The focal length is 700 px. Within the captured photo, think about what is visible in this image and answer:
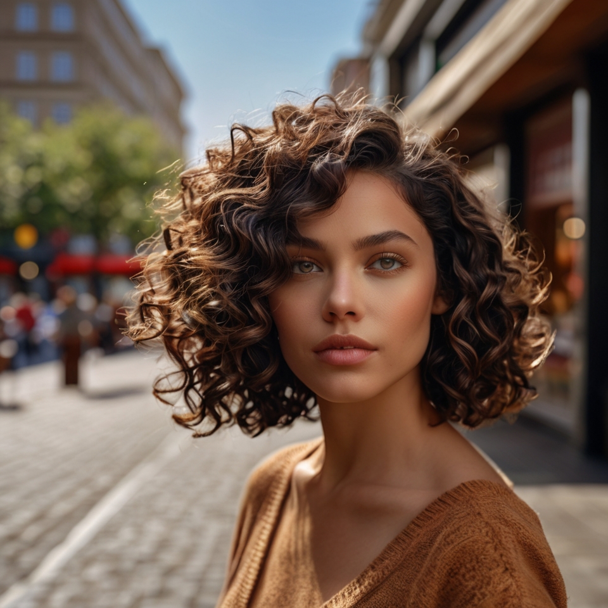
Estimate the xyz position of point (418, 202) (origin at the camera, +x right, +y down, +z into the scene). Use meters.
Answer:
(0.22, -0.20, 1.36)

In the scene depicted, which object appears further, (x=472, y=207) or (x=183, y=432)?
(x=183, y=432)

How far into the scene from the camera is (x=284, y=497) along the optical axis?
5.35ft

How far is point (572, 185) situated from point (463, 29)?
11.9ft

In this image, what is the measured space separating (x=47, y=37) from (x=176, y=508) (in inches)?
2199

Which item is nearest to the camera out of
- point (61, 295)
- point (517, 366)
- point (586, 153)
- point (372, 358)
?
point (372, 358)

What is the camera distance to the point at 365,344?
1.27 meters

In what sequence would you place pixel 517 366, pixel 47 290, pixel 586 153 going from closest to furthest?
pixel 517 366 → pixel 586 153 → pixel 47 290

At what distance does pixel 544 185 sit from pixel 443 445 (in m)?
7.83

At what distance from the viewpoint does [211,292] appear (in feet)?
4.92

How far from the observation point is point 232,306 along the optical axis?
1.44m

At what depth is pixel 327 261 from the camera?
130 cm

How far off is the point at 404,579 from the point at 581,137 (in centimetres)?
654

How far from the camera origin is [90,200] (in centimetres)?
3312

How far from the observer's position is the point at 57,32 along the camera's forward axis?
5331 centimetres

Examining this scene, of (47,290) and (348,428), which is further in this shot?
(47,290)

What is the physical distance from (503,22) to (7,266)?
2665 centimetres

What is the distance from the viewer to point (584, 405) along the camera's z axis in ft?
21.8

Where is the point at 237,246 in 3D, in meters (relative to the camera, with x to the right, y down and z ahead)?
(-0.14, -0.12, 1.46)

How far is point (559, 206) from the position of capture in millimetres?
8109

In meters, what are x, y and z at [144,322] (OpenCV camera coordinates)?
(-0.40, 0.04, 1.73)

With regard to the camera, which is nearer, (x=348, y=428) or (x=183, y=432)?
(x=348, y=428)

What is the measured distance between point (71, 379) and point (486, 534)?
1286cm
